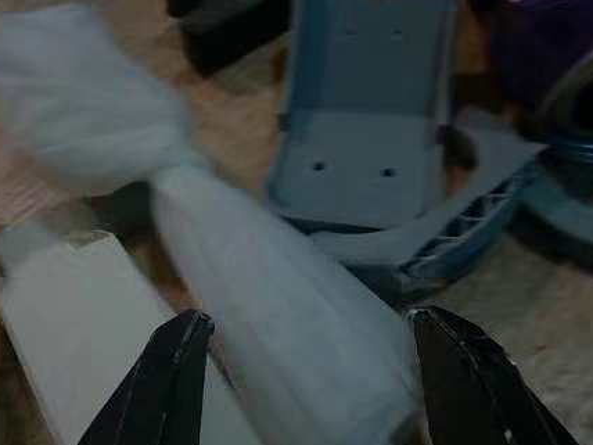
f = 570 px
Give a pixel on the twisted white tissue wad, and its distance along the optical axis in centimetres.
<241, 297>, 11 centimeters

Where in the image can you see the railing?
I can't tell, because I don't see any railing.

